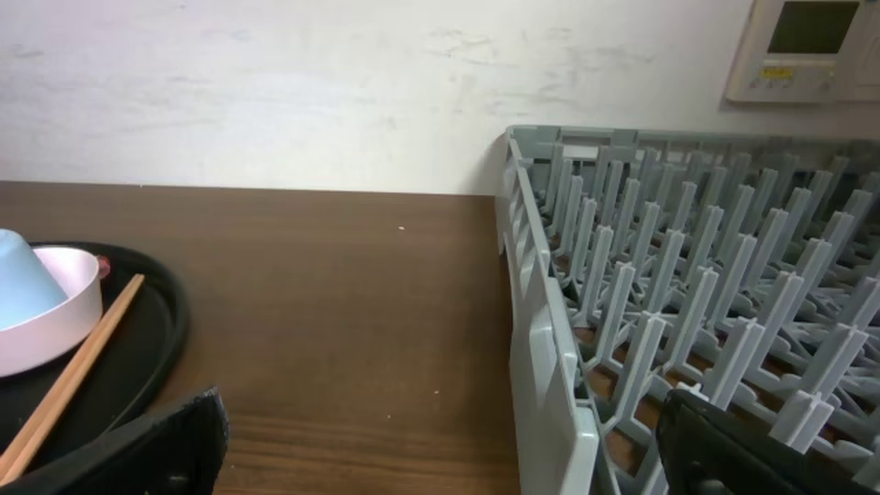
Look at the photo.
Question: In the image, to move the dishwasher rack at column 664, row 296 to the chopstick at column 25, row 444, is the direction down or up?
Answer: Down.

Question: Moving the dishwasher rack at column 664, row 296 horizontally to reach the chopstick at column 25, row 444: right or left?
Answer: Left.

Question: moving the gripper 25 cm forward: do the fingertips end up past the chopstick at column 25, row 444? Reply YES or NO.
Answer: YES.

